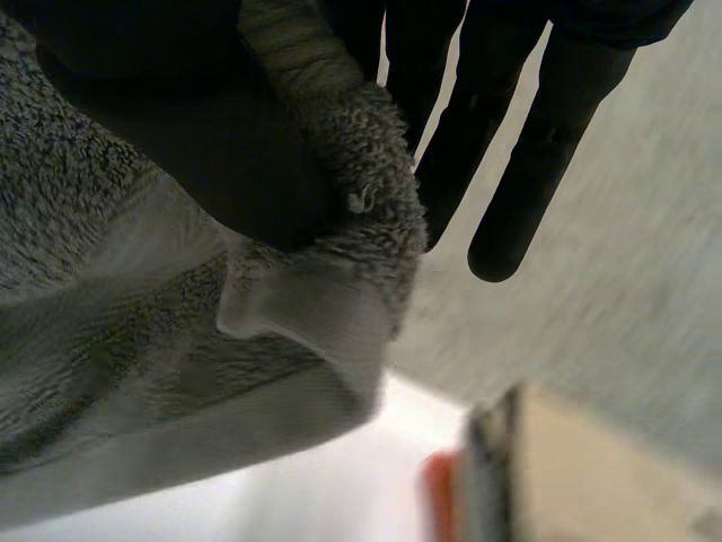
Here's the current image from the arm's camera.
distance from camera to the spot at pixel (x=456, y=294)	65.7 centimeters.
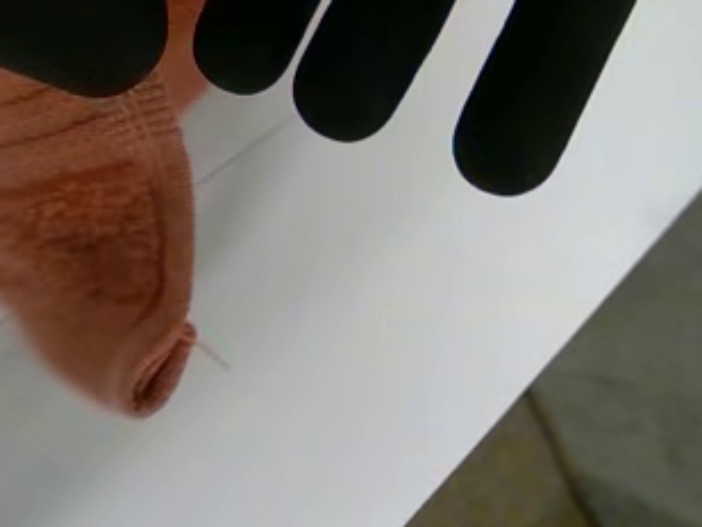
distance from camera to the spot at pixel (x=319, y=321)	26.9 centimeters.
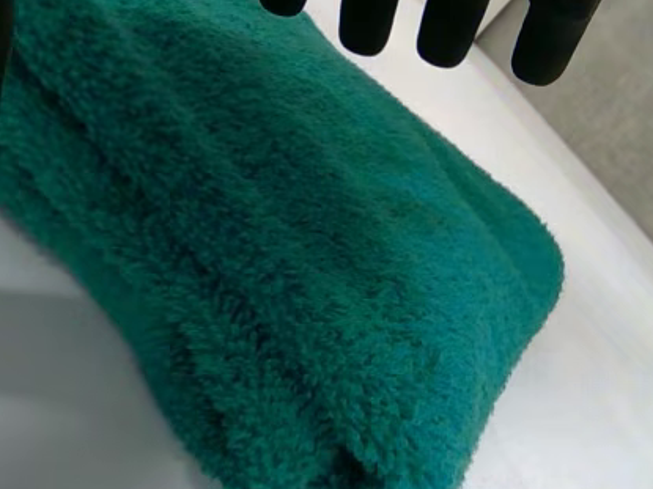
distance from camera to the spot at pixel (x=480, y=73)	77.7 centimeters.
